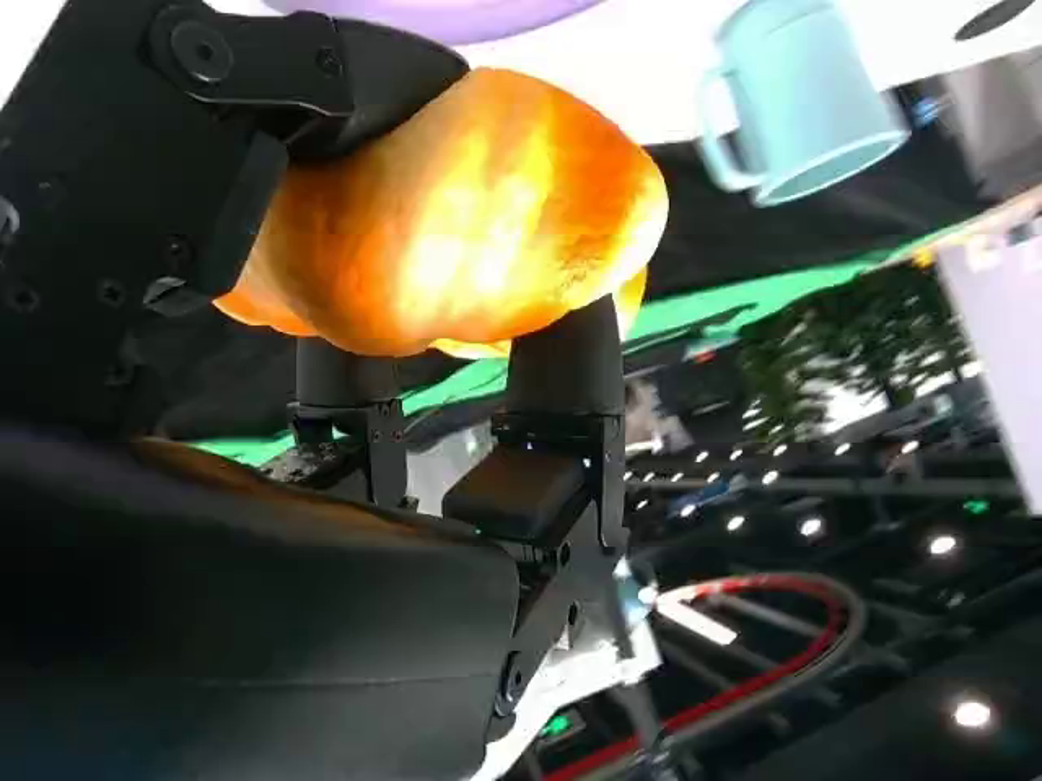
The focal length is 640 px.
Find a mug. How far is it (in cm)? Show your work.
Pixel: (798, 98)
Edge pixels: (701, 143), (859, 55)
Span in the image = sqrt((859 - 701)^2 + (143 - 55)^2) = 181 px
Actual span ≈ 8.7 cm
Distance from the camera = focal length * actual span / span in the image = 640 * 8.7 / 181 = 30.8 cm
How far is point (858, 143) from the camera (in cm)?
31.5
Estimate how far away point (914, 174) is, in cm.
91.0
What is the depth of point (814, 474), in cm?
509.7
